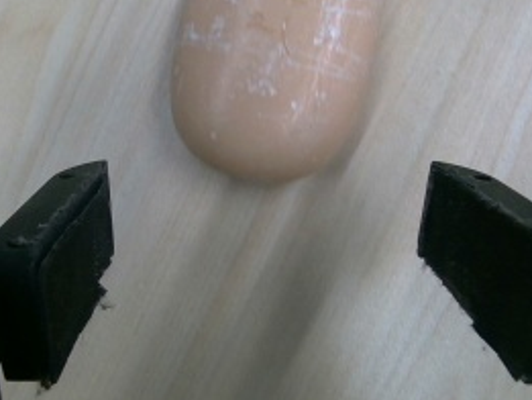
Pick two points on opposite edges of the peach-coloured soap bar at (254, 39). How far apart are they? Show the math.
Real span ≈ 5.8 cm
Edges: (181, 28), (372, 57)
Apparent span = sqrt((372 - 181)^2 + (57 - 28)^2) = 193 px
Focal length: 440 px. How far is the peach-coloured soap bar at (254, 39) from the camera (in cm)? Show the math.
Depth = focal length * real span / apparent span = 440 * 5.8 / 193 = 13.2 cm
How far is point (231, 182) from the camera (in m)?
0.146
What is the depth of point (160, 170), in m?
0.149
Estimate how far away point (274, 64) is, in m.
0.124
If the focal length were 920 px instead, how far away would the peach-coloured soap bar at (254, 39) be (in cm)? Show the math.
Depth = focal length * real span / apparent span = 920 * 5.8 / 193 = 27.6 cm
